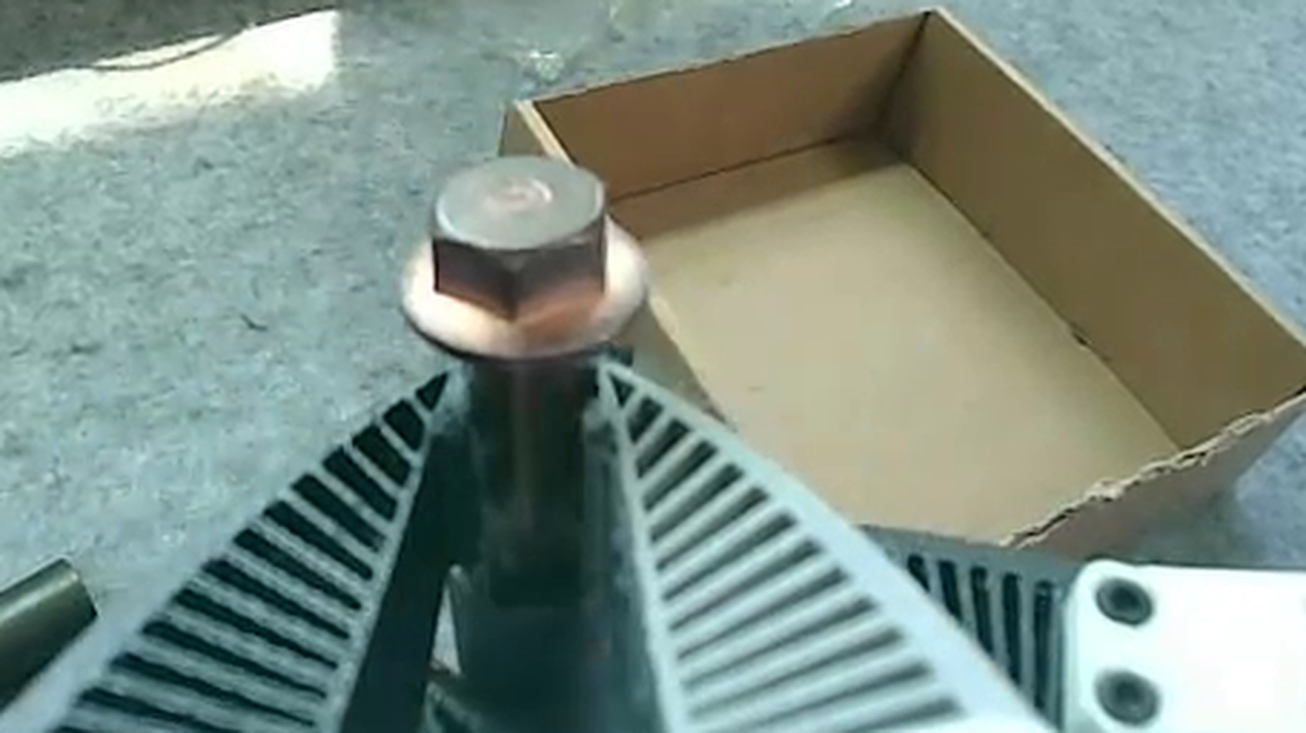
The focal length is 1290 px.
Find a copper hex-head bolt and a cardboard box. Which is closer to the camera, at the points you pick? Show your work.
Copper hex-head bolt: pixel (525, 273), depth ≈ 10.9 cm
Cardboard box: pixel (915, 282), depth ≈ 38.4 cm
Comparison: 10.9 < 38.4
Answer: copper hex-head bolt
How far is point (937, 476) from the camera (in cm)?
33.4
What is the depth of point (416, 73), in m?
0.42
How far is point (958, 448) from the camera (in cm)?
34.1
